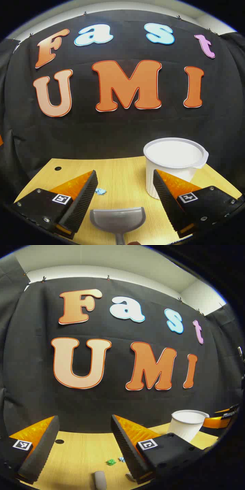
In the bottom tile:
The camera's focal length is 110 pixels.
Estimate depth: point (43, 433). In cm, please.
approximately 7.0 cm
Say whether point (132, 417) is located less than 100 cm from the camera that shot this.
yep
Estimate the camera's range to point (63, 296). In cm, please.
approximately 60.2 cm
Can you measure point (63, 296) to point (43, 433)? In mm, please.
approximately 962 mm
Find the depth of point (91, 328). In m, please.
approximately 0.662 m
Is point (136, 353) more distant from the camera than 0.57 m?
yep
